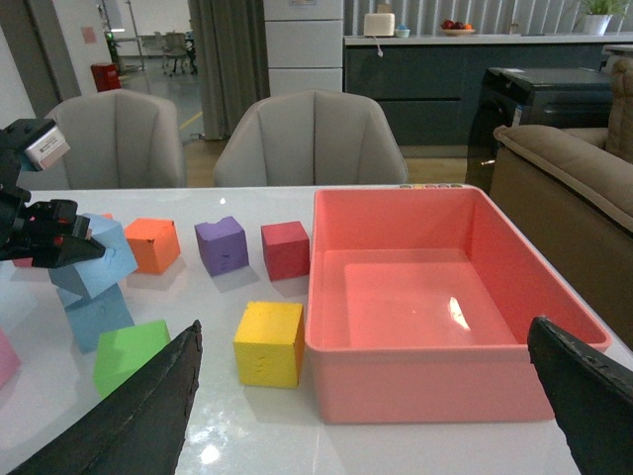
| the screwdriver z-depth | Not in the image |
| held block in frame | Yes |
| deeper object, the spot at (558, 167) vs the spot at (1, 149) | The spot at (558, 167) |
